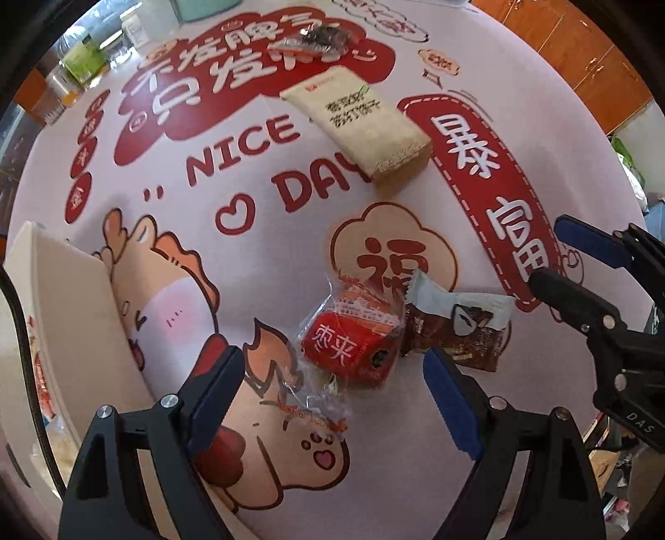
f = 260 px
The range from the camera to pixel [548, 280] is 89 mm.
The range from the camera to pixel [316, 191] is 164 mm.
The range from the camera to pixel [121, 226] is 158 mm.
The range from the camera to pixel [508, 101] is 191 mm.
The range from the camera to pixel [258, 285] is 154 mm.
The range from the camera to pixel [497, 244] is 162 mm.
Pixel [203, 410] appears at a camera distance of 71 mm.
